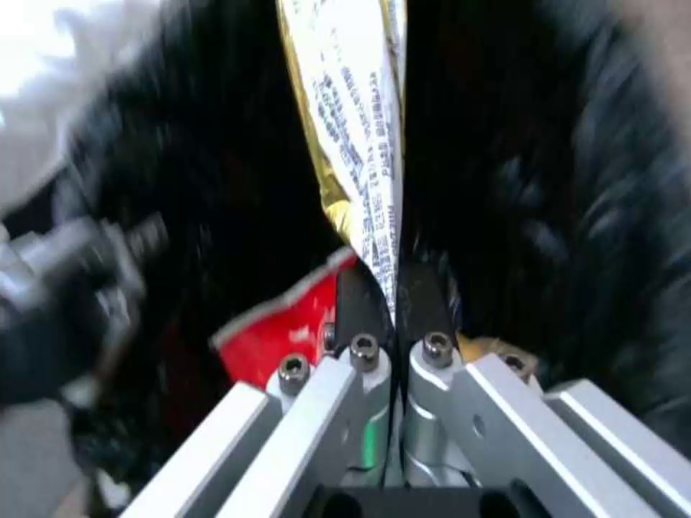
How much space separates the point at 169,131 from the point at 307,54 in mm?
107

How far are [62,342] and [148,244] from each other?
0.053 meters

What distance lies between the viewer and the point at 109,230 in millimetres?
168

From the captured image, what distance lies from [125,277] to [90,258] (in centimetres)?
1.7

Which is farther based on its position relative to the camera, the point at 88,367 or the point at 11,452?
the point at 11,452

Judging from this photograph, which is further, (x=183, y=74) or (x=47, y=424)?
(x=47, y=424)

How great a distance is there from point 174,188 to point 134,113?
0.036 m

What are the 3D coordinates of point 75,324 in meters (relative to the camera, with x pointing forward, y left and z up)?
(0.150, 0.117, -0.021)

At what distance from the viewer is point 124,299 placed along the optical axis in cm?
17.4

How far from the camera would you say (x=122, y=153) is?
0.571 feet

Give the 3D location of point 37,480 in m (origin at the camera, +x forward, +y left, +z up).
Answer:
(0.562, 0.497, -0.267)

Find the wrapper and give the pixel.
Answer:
[355, 144]

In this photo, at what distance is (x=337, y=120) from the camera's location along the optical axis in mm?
120

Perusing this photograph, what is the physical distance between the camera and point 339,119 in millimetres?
119

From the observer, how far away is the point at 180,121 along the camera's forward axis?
193 millimetres

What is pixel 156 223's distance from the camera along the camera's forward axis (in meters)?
0.193

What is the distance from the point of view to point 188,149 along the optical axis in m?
0.201
